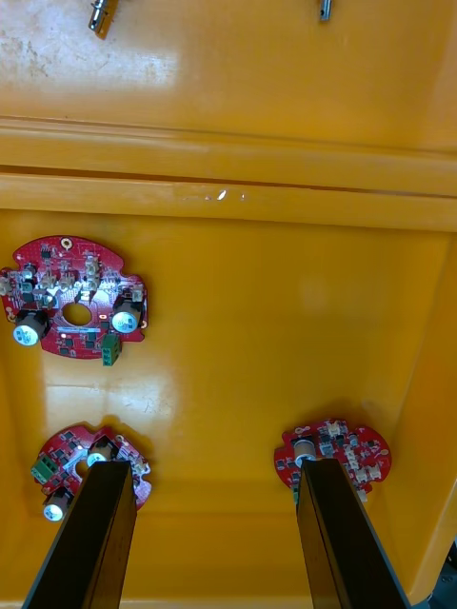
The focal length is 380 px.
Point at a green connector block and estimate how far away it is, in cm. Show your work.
Pixel: (109, 345)
Endpoints: (110, 334), (110, 365)
Apparent size = 365 - 334 = 31 px
Actual size ≈ 2.0 cm
Distance = focal length · actual size / apparent size = 380 · 2.0 / 31 = 24.5 cm
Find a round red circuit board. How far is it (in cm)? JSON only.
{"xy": [64, 451], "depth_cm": 28.7}
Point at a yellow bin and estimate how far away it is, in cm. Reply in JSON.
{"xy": [285, 214], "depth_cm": 16.6}
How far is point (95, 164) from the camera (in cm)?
15.5
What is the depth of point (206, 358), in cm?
26.6
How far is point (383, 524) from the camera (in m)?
0.308
